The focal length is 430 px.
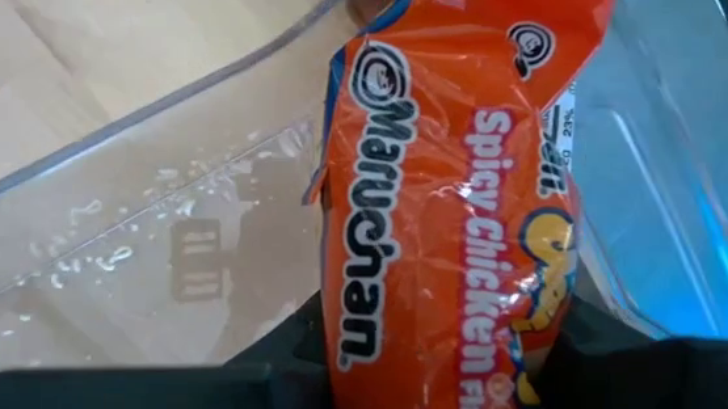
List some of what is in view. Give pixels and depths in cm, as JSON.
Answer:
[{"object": "red-orange spicy chicken packet", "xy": [467, 198], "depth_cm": 6.3}]

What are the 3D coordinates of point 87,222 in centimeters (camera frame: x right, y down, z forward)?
(-9.8, 0.6, 15.3)

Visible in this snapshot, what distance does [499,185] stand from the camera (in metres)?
0.06

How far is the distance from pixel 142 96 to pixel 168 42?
0.071 feet

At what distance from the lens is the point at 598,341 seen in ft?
0.20

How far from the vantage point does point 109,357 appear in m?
0.15

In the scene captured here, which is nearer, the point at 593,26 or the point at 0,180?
the point at 593,26

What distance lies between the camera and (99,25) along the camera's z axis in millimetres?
151

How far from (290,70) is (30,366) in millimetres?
143

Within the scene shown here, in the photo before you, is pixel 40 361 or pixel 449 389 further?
pixel 40 361

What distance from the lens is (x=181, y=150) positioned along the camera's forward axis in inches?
6.20

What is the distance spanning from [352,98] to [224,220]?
105 millimetres

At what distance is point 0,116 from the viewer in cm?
14.7

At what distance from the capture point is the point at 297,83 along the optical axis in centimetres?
16.4

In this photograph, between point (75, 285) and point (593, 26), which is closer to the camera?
point (593, 26)

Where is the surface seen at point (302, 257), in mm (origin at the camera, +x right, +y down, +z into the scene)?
(-24, 20, 165)

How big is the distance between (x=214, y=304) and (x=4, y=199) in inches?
3.10

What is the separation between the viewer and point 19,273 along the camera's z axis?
149mm
